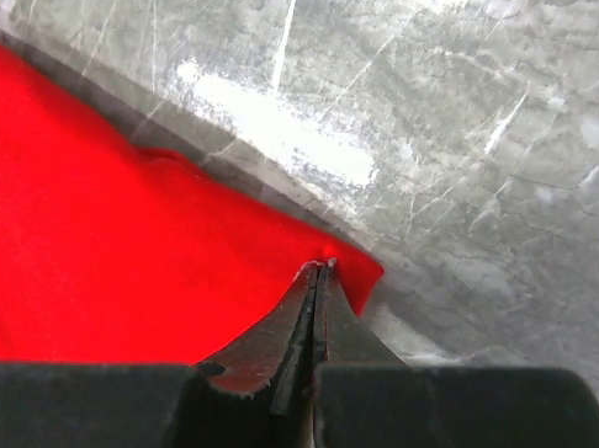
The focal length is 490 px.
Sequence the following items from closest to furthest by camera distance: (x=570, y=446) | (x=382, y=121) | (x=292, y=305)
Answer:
1. (x=570, y=446)
2. (x=292, y=305)
3. (x=382, y=121)

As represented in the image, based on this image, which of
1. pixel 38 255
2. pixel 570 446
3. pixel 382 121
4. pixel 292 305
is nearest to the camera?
pixel 570 446

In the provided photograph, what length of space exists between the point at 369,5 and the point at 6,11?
13.8 cm

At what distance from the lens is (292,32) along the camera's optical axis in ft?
0.445

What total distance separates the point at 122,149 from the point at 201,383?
140 millimetres

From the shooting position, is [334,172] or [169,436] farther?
[334,172]

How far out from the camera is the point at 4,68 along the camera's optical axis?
0.175m

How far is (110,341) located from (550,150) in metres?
0.170

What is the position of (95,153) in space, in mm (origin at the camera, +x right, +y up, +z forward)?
(-67, 24, 166)

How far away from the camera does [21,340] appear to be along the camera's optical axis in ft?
0.741

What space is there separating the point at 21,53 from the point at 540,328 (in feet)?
0.663

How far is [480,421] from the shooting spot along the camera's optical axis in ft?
0.101

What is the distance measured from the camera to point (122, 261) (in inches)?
6.95

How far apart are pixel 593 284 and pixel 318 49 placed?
98 mm

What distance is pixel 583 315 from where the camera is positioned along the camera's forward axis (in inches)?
4.98

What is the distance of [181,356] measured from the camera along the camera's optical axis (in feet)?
0.593

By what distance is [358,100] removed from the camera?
134 millimetres

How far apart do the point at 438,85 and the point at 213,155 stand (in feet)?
0.251

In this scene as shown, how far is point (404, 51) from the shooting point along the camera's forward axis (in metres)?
0.124

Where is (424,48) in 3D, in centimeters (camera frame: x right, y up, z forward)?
(3.2, 4.5, 12.1)

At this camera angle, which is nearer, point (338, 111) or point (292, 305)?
point (292, 305)

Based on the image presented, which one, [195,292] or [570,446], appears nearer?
[570,446]

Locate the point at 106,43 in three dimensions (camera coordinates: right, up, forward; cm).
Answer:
(-6.4, 6.1, 16.6)
